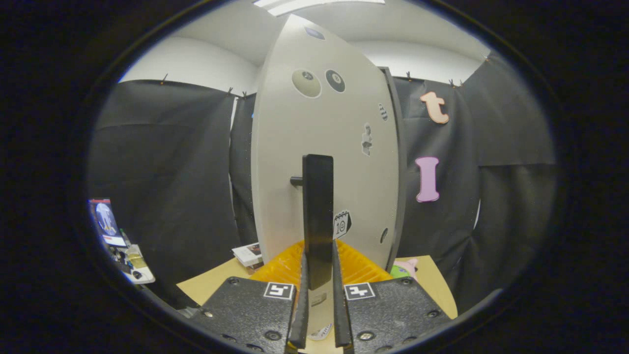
- I'd like the distance from the camera to the spot at pixel column 248, row 189. Answer in cm.
- ~102.8 centimeters.
- Length of the straight line joining the spot at pixel column 253, row 240 and the spot at pixel column 248, row 189 in cm?
- ~46.0 centimeters.
- Say the depth of the spot at pixel column 253, row 240. Answer in cm.
- ~105.4 centimeters.
- Looking at this photo, what's the depth of the spot at pixel column 232, row 111 in cm?
- ~101.4 centimeters.
